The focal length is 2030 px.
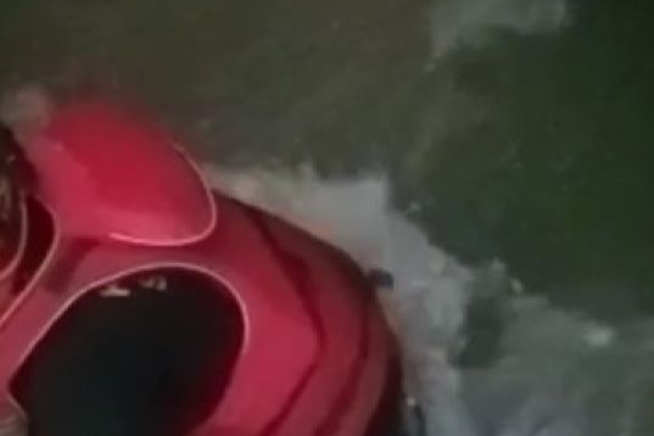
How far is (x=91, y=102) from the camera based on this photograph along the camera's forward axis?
386 cm

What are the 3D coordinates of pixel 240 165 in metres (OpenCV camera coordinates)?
(-0.17, -0.11, 4.07)

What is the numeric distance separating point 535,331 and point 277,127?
67 cm

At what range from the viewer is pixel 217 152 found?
13.4 feet

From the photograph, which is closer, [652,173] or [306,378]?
[306,378]

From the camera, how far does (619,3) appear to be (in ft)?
14.0

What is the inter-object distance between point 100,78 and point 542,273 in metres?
0.98

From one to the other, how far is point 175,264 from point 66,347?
0.20m

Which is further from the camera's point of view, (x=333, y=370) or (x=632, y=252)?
(x=632, y=252)

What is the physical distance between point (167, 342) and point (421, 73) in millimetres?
1690

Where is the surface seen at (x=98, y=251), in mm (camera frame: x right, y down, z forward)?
(-297, 43, 2621)

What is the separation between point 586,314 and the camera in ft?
13.0

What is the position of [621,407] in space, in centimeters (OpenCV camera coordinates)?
(56, 36, 386)

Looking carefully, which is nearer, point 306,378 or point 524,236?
point 306,378

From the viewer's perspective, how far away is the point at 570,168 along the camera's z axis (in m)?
4.07

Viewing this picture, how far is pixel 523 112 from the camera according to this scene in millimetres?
4153

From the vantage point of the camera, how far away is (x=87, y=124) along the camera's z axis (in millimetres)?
2844

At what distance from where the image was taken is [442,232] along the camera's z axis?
13.2 ft

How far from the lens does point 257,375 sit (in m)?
2.81

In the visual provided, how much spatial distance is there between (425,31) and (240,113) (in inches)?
17.1

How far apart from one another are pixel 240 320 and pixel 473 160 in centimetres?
143
